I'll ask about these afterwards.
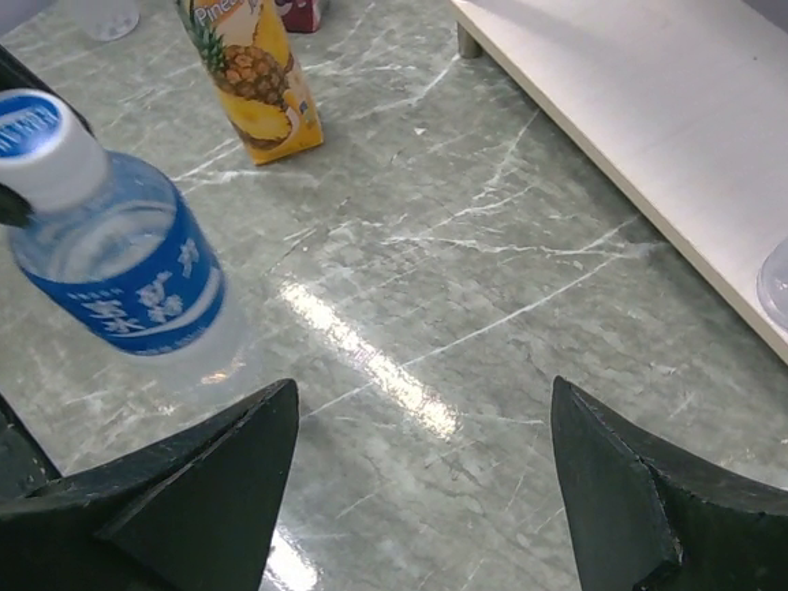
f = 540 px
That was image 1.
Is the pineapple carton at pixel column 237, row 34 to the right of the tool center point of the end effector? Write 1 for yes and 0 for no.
0
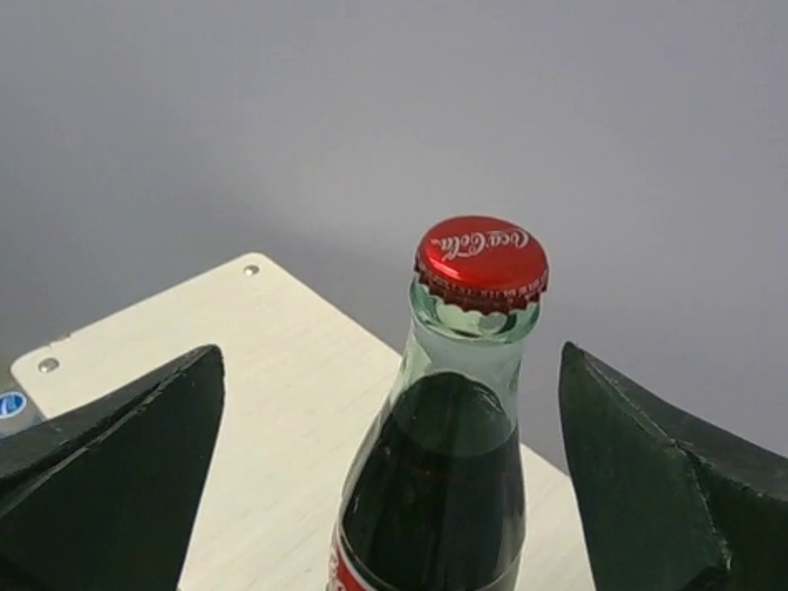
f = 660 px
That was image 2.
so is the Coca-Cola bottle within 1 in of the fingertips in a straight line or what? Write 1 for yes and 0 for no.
0
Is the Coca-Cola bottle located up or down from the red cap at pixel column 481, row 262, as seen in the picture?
down
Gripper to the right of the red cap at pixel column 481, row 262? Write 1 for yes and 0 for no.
0
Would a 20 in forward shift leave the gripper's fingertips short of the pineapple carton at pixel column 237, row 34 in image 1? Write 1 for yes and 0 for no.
0
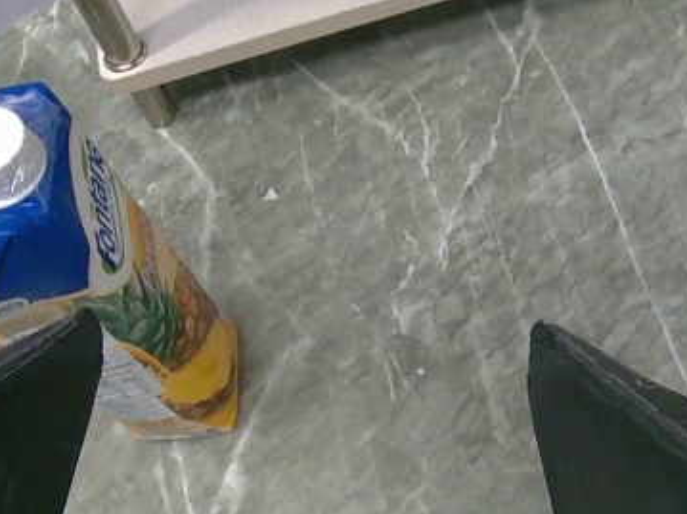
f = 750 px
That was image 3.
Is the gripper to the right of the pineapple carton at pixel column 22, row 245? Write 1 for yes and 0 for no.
1
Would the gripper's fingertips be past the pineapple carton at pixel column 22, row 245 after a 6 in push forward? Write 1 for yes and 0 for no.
1
